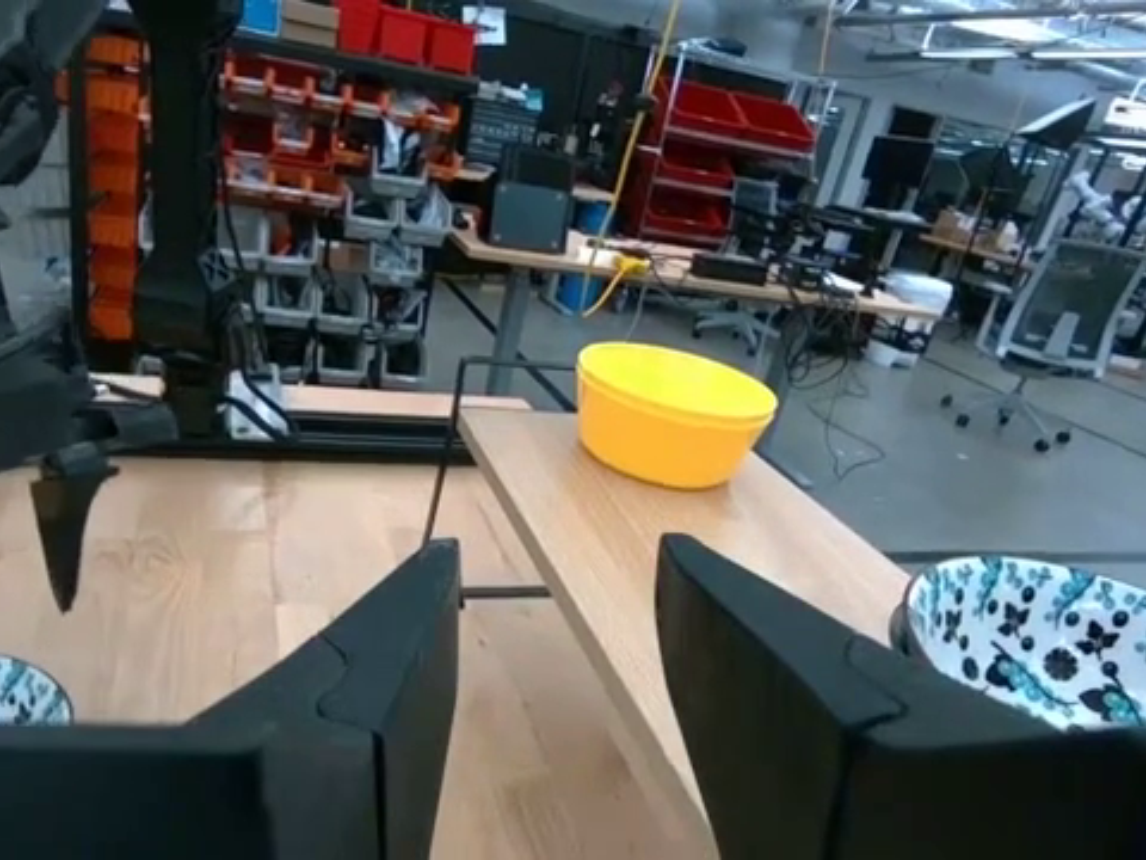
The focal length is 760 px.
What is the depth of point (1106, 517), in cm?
319.9
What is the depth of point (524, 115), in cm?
442.4
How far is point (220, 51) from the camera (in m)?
0.564
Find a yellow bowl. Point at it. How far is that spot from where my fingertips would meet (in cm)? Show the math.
Where the fingertips would meet: at (551, 564), depth ≈ 10.9 cm
Yellow bowl: at (676, 414), depth ≈ 41.0 cm
Forward = object depth - fingertip depth = 41.0 - 10.9 = 30.1 cm
Right of the fingertips ≈ 9.7 cm
Down from the fingertips ≈ -2.9 cm
Straight-line distance = √(forward² + right² + down²) = √(30.1² + 9.7² + (-2.9)²) = 31.8 cm
